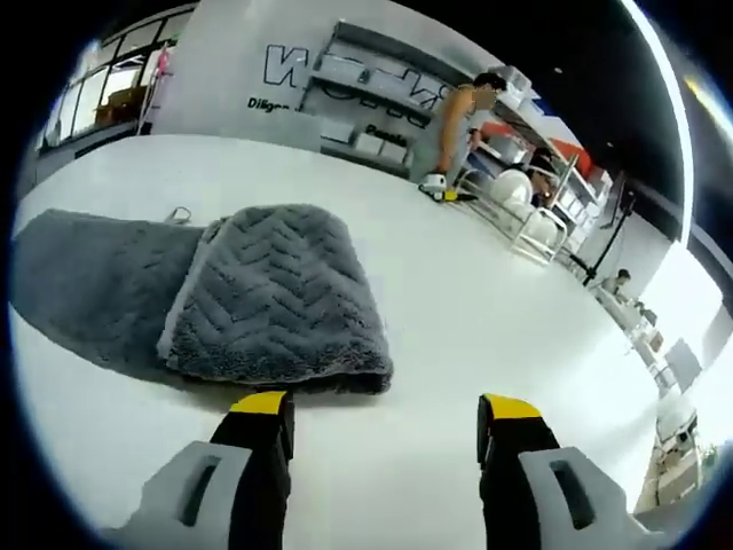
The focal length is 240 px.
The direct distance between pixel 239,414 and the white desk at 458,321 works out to 230mm.
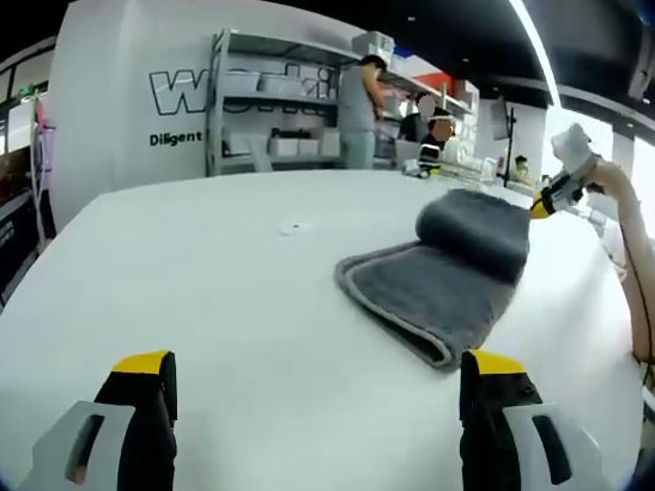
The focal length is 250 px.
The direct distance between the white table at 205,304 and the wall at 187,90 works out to 2537mm.
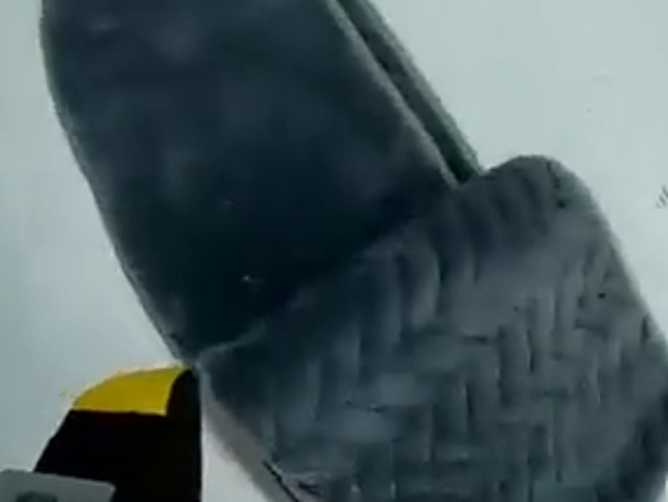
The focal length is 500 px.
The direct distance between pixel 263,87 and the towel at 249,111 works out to 15mm.
